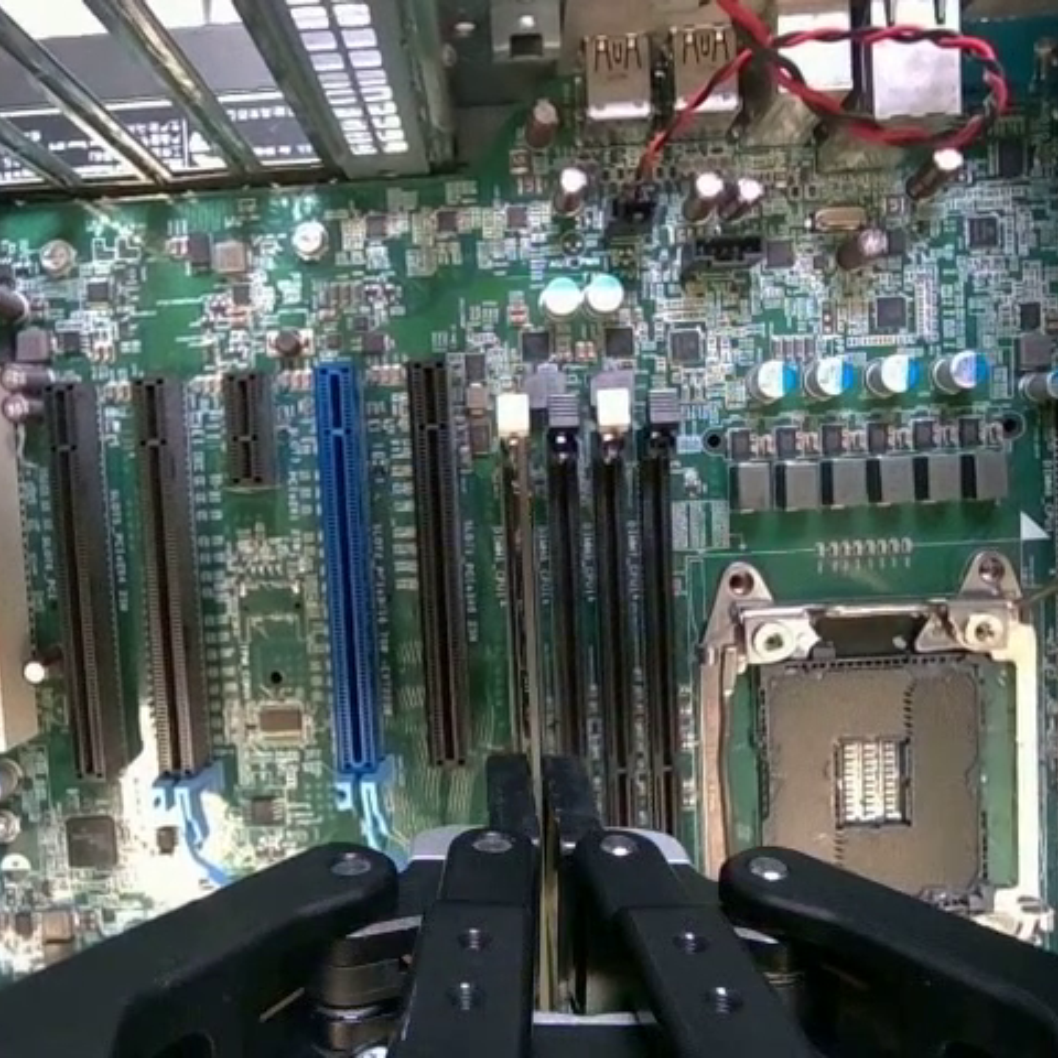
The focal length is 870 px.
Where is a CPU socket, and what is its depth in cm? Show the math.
Position in the image: (867, 761)
Edges: (698, 759), (1039, 744)
Apparent size = √((1039 − 698)² + (759 − 744)²) = 341 px
Real size ≈ 7.9 cm
Distance = focal length × real size ÷ apparent size = 870 × 7.9 ÷ 341 = 20.2 cm
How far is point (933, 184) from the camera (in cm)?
18.6
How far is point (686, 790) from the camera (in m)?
0.201
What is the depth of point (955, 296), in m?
0.194
